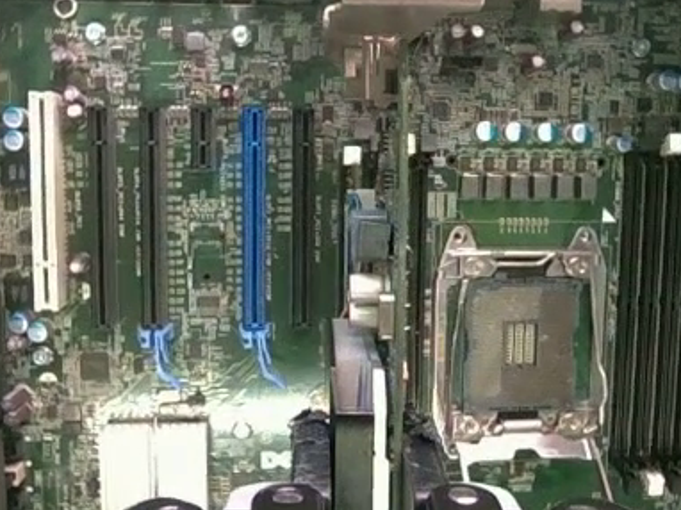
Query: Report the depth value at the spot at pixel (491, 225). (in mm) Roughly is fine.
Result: ~303 mm
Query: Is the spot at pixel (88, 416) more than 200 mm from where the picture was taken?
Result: yep
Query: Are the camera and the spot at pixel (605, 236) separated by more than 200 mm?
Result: yep
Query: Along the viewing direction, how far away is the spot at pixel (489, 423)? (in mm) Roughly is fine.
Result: ~312 mm
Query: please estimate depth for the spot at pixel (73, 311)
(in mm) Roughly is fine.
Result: ~289 mm
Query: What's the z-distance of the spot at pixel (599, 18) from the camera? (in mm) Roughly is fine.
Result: ~296 mm
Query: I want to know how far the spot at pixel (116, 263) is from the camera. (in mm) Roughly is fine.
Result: ~288 mm
